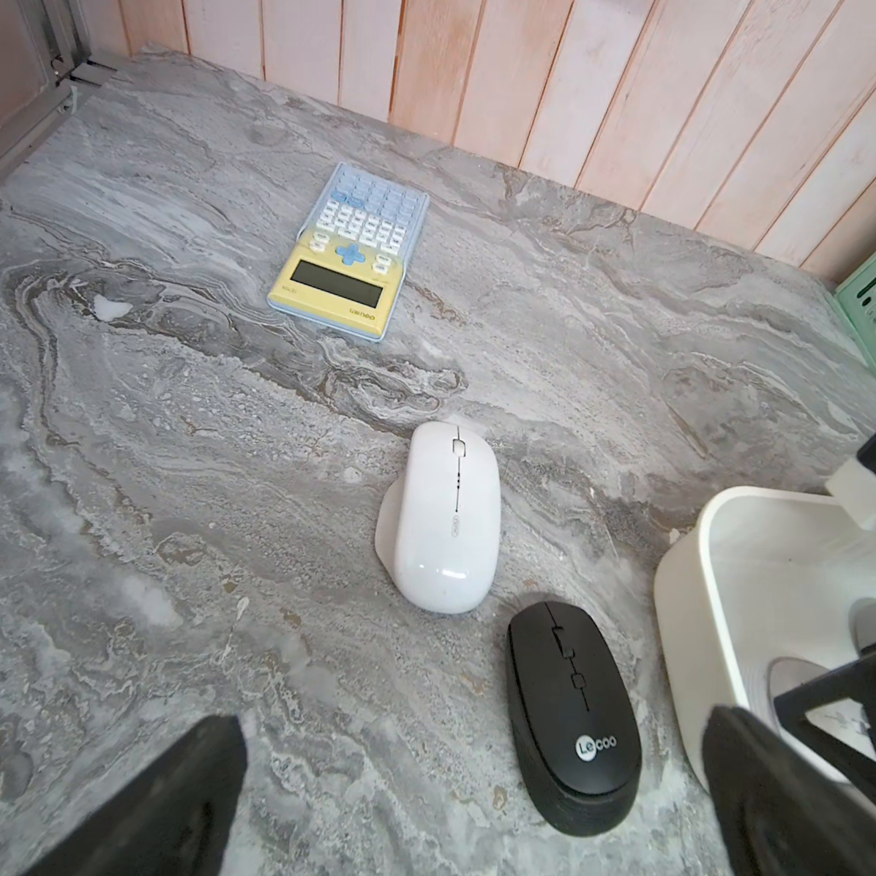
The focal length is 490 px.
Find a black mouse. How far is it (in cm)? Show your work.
Pixel: (571, 714)
Opposite edges: (511, 730), (630, 705)
Apparent size = sqrt((630 - 511)^2 + (730 - 705)^2) = 122 px
Actual size ≈ 5.8 cm
Distance = focal length * actual size / apparent size = 490 * 5.8 / 122 = 23.3 cm
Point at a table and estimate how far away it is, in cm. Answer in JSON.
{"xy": [88, 454], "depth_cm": 25.4}
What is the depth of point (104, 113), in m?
0.386
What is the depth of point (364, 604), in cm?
25.5
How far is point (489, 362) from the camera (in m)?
0.363
